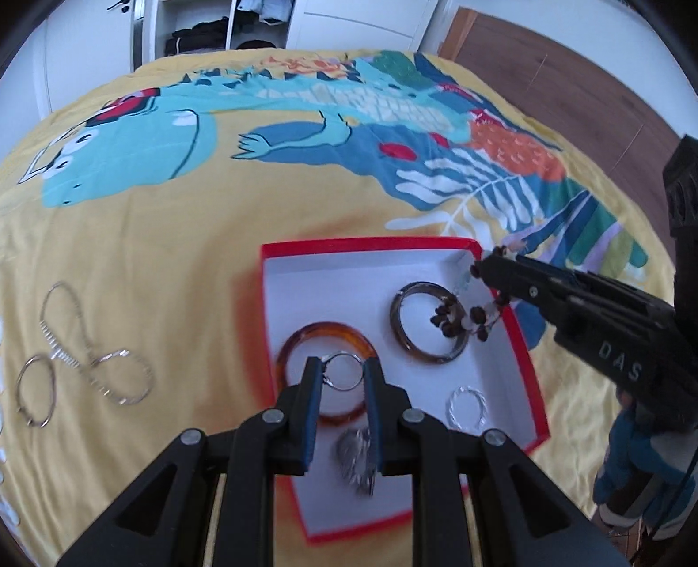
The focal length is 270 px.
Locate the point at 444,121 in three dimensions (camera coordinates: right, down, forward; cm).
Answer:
(23.0, -39.1, 53.8)

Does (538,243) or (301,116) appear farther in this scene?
(301,116)

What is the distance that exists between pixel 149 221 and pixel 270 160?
159 millimetres

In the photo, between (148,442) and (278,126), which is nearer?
(148,442)

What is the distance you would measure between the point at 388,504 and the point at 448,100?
0.836 m

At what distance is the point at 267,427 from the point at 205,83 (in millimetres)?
660

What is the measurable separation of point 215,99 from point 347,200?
1.234 feet

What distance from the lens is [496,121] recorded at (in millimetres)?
549

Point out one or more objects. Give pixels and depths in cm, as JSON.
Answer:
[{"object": "red tray", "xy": [521, 345], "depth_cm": 19.9}]

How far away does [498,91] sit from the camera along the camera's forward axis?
0.789 metres

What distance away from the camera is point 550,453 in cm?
18.0

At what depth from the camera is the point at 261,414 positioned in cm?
7.5

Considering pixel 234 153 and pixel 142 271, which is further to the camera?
pixel 234 153

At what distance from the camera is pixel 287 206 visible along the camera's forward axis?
256 mm

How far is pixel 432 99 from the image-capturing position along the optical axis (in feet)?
1.970

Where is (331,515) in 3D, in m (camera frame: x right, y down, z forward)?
(-0.010, 0.153, 0.131)

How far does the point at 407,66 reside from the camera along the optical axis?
2.267 ft

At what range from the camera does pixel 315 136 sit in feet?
1.141
